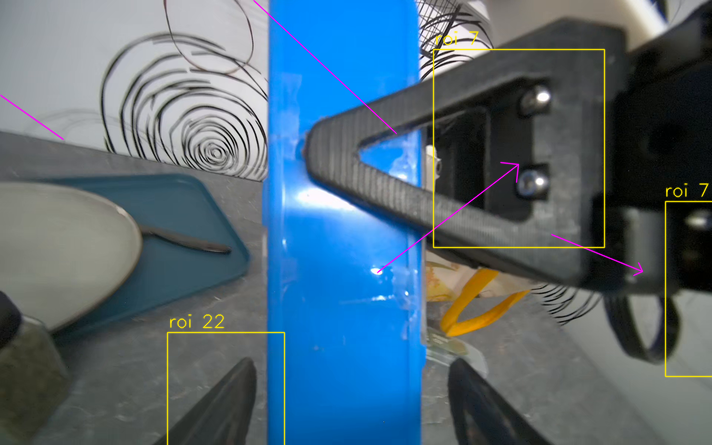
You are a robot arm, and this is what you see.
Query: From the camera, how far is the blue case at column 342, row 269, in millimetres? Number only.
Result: 76
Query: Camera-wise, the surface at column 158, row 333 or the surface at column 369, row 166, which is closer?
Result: surface at column 369, row 166
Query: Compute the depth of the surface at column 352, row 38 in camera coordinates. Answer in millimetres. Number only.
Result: 83
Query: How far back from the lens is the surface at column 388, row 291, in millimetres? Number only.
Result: 77
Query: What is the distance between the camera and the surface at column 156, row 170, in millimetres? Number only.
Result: 413
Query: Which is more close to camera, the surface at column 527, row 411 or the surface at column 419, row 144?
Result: surface at column 419, row 144
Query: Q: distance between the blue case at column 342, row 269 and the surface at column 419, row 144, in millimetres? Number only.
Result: 44
